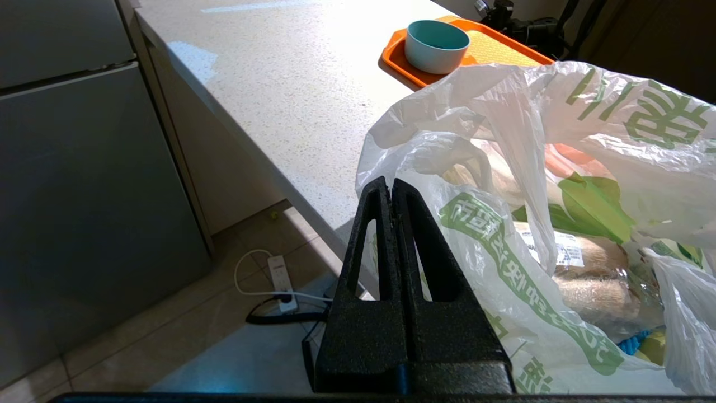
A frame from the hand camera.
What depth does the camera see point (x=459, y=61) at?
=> 0.614 metres
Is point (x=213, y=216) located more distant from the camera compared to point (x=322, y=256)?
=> No
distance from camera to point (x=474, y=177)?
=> 0.351 metres
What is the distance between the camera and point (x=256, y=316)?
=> 1.142 metres
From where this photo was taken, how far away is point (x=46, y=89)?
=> 0.580 metres
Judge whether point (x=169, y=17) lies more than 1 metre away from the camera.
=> No
